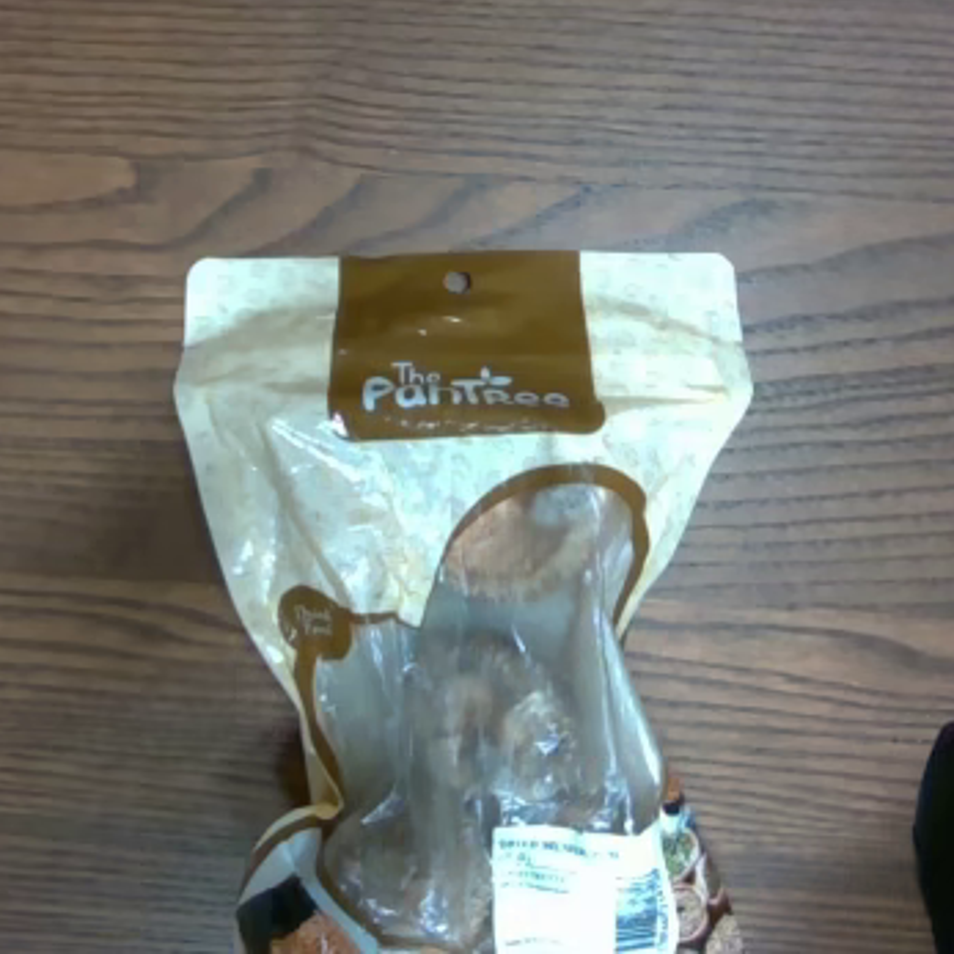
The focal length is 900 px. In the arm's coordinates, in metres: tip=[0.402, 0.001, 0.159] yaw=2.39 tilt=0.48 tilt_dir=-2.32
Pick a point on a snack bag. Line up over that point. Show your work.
Snack bag: pixel (463, 413)
Where the gripper would land: (401, 604)
Gap right in the picture ≈ 0.014 m
Gap up in the picture ≈ 0.049 m
Picture right, in the arm's axes = (cos(yaw), sin(yaw)) = (cos(2.39), sin(2.39)) = (-0.731, 0.683)
Picture up, in the arm's axes = (-sin(yaw), cos(yaw)) = (-0.683, -0.731)
Move = gap right × picture right + gap up × picture up = 0.014 × (-0.731, 0.683) + 0.049 × (-0.683, -0.731) = (-0.044, -0.026) m
Goal = tip + move = (0.402, 0.001) + (-0.044, -0.026) = (0.358, -0.025) m
Length of the move = √((-0.044)² + (-0.026)²) = 0.051 m
Lined up to begin with (within 0.02 m)? 0.051 ≥ 0.02, so no
